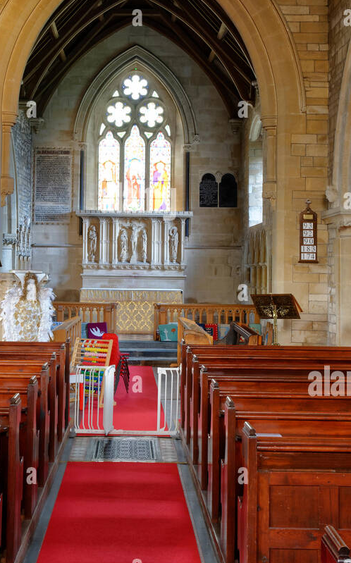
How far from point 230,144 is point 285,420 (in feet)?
41.7

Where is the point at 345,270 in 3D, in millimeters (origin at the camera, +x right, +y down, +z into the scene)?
(2118, -150, 8894)

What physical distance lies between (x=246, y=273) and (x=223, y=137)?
3.14m

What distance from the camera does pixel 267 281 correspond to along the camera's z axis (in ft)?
36.2

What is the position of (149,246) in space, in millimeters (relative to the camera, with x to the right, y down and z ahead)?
(-543, -726, 14264)

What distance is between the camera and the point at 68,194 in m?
15.5

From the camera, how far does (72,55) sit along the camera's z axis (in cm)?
1474

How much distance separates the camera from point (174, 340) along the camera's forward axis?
37.8ft

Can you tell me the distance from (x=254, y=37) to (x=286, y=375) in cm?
609

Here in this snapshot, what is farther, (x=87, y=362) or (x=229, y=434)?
(x=87, y=362)

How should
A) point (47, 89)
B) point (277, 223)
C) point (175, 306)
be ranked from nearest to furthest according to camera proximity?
1. point (277, 223)
2. point (175, 306)
3. point (47, 89)

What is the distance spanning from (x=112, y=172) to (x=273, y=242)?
7167 mm

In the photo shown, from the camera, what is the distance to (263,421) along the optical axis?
3434 mm

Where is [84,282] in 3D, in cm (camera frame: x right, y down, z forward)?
(-182, 1, 1402)

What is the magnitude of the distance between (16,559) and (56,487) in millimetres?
1403

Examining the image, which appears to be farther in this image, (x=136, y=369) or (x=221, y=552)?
(x=136, y=369)

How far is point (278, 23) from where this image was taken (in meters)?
9.48

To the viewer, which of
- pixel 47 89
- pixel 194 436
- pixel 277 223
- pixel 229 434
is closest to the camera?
pixel 229 434

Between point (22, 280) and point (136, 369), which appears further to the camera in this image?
point (136, 369)

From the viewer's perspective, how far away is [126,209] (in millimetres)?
15934

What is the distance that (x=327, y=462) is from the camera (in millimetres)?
2897

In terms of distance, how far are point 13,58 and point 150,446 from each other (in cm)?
600

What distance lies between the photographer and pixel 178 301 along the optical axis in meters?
13.0
